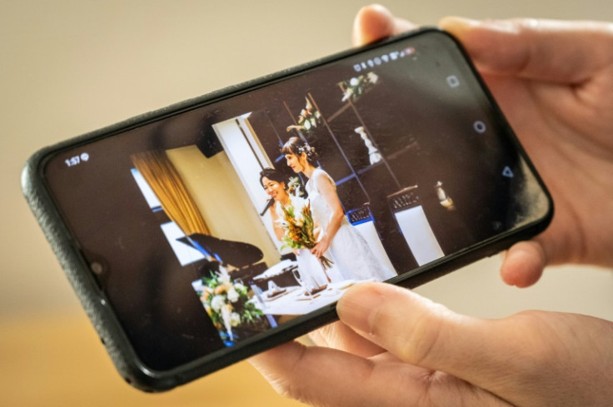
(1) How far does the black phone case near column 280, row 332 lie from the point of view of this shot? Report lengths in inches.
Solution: approximately 10.9 in
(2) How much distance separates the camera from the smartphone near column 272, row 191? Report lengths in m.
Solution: approximately 0.294 m
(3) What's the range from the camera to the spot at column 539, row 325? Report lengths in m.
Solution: approximately 0.280 m
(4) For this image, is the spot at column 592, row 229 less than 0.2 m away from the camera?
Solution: no
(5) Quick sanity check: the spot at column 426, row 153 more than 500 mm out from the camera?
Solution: no
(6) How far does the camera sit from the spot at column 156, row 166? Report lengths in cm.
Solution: approximately 28.7 cm
